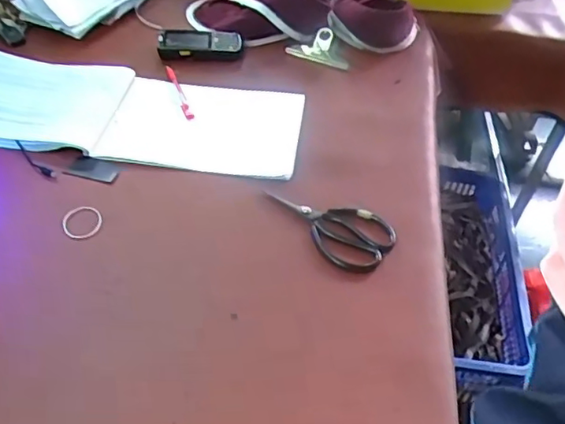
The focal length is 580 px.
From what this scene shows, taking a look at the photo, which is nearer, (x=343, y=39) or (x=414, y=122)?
(x=414, y=122)

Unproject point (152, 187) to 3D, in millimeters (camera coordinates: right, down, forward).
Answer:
(-183, -35, 814)

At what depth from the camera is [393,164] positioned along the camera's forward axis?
0.885m

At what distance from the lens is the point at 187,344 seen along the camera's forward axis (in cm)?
63.5

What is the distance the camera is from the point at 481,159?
215.6 cm

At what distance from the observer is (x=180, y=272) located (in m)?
0.711

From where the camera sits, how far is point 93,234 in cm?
75.4

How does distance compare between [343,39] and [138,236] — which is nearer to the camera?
[138,236]

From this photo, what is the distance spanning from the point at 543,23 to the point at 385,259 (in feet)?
3.175

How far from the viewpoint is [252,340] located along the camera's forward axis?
643mm

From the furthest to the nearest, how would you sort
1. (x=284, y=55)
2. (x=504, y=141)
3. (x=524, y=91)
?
(x=504, y=141), (x=524, y=91), (x=284, y=55)

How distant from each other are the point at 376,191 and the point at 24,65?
2.300 feet

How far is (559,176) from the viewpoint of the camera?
82.20 inches

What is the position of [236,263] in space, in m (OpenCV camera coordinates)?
(-0.057, 0.064, 0.714)

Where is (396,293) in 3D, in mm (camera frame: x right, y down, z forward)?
(137, 98, 693)

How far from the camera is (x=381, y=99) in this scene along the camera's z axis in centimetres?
100.4

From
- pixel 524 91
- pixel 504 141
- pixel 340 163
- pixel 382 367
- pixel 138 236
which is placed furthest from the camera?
pixel 504 141

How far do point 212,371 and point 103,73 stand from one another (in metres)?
0.626

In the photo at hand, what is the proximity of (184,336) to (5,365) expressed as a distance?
0.181m

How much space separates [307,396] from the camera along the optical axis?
0.598m

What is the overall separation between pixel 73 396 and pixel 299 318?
25.2cm

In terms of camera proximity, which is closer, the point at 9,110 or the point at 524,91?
the point at 9,110

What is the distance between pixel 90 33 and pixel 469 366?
1.008 metres
